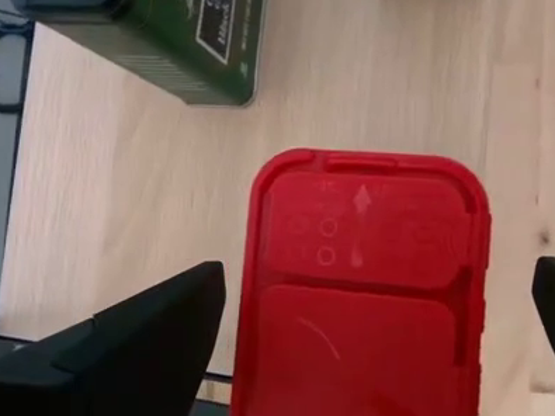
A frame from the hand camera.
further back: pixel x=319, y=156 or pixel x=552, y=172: pixel x=552, y=172
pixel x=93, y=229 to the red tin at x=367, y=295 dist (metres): 0.149
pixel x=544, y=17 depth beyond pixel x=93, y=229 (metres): 0.077
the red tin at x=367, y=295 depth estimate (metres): 0.084
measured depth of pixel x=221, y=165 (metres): 0.184
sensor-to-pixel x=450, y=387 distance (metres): 0.079
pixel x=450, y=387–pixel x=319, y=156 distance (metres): 0.050
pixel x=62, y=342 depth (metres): 0.069
